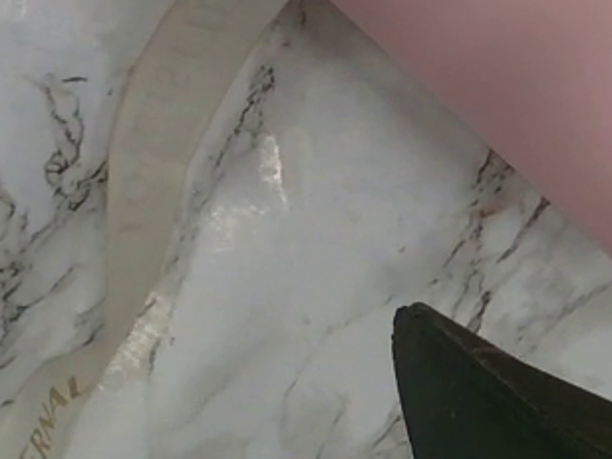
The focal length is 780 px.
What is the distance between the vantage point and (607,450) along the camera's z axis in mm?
83

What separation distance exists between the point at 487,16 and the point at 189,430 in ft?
0.500

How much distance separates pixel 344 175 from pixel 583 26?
0.265 ft

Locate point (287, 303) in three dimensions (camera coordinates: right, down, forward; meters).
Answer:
(-0.006, 0.022, 0.239)

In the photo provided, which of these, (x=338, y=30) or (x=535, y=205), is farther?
(x=535, y=205)

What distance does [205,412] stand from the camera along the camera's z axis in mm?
245

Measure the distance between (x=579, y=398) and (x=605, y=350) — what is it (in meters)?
0.183

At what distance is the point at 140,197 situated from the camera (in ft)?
0.713

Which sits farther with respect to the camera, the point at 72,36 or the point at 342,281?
the point at 342,281

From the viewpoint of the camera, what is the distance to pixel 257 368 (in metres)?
0.244

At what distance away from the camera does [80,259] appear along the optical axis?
0.719ft

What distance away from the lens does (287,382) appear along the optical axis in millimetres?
248

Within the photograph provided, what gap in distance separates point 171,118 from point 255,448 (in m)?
0.112

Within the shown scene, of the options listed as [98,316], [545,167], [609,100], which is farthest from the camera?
[98,316]

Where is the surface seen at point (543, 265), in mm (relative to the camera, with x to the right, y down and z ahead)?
(74, 11, 255)

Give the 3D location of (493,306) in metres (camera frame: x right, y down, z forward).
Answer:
(0.059, 0.025, 0.256)

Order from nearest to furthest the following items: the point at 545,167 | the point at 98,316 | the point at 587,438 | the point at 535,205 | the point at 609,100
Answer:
1. the point at 587,438
2. the point at 609,100
3. the point at 545,167
4. the point at 98,316
5. the point at 535,205

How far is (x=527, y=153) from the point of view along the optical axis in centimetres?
20.3

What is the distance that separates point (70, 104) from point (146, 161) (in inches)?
1.03

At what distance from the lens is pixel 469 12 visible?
0.170 meters

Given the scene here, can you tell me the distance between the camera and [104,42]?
0.663 ft

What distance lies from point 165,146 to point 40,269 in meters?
0.051
